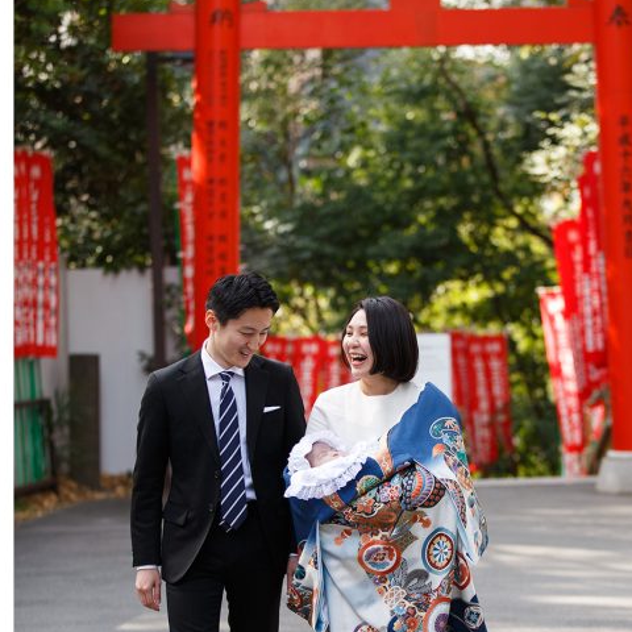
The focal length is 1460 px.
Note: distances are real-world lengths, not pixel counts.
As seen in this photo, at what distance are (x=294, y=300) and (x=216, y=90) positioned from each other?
832 cm

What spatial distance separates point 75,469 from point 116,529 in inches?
98.7

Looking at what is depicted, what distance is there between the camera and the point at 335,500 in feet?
13.9

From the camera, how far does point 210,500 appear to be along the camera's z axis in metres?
4.42

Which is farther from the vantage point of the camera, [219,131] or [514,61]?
[514,61]

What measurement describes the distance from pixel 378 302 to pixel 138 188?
36.0 ft

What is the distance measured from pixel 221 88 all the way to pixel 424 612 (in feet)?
28.7

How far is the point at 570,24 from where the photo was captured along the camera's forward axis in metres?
13.1

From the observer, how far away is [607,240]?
42.2ft

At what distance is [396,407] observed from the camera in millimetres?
4412

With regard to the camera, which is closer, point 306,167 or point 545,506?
point 545,506

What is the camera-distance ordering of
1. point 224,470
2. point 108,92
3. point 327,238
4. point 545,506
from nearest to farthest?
1. point 224,470
2. point 545,506
3. point 108,92
4. point 327,238

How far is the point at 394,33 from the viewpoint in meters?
12.9

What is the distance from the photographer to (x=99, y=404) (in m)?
14.0

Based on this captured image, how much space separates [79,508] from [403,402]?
8.84 m

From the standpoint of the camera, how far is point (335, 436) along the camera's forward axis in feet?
14.4

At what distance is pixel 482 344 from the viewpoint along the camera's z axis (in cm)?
1680

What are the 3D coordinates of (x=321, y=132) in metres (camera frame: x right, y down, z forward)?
(0.08, -2.45, 19.62)

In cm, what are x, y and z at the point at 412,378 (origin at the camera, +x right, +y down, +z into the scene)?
(30, 19, 446)

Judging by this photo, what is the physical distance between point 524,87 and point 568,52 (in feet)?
2.72

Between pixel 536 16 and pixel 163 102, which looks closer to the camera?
pixel 536 16

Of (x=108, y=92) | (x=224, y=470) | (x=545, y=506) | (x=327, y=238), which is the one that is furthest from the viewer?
(x=327, y=238)

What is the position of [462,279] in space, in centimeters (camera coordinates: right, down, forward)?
(195, -48, 1938)
